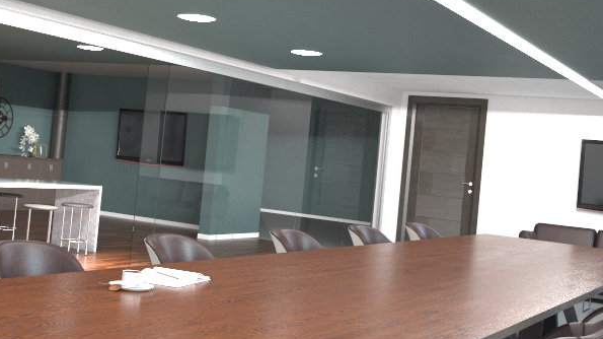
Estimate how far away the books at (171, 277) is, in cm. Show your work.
Edge pixels: (141, 270), (208, 281)
True size ≈ 24.2 cm
Size in the image = √((208 - 141)² + (281 - 270)²) = 68 px
Focal length ≈ 900 px
Depth = focal length × true size / size in the image = 900 × 24.2 / 68 = 320.3 cm
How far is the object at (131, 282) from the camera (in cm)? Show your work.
Edge pixels: (108, 283), (153, 285)
True size ≈ 14.5 cm
Size in the image = √((153 - 108)² + (285 - 283)²) = 45 px
Depth = focal length × true size / size in the image = 900 × 14.5 / 45 = 290.0 cm
